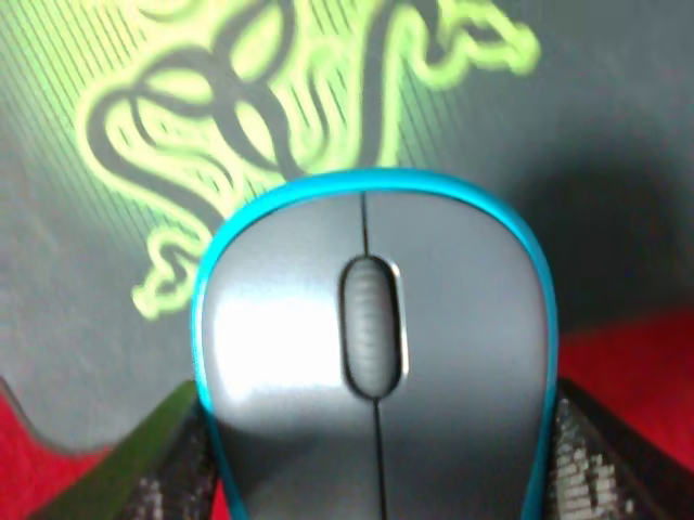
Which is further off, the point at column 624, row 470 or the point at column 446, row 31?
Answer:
point at column 446, row 31
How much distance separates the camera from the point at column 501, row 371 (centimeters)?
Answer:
9.5
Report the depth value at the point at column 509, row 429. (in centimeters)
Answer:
9.6
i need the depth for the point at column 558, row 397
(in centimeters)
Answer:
10.9
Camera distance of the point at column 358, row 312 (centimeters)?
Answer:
9.4
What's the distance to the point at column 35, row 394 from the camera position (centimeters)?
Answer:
25.1
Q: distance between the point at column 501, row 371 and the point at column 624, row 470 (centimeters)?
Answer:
2.2
